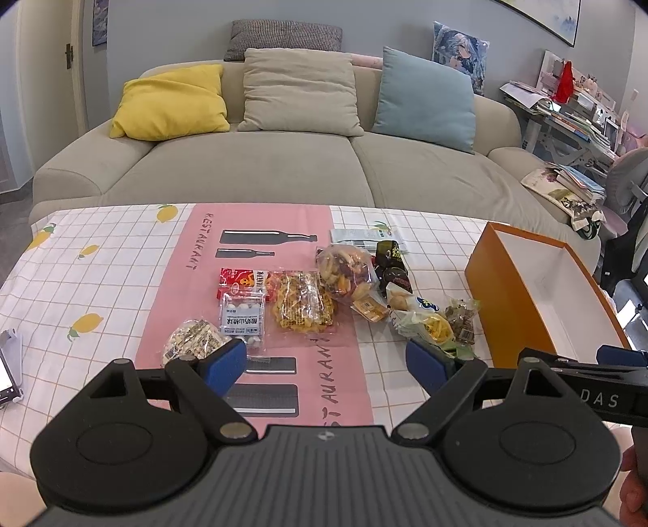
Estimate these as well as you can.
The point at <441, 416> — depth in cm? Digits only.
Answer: 6.4
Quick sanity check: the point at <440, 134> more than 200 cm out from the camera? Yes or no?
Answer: No.
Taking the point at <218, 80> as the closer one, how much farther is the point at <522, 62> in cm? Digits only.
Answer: 15.0
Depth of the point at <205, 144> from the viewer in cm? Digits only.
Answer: 82.3
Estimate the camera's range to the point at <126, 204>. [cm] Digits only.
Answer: 57.8
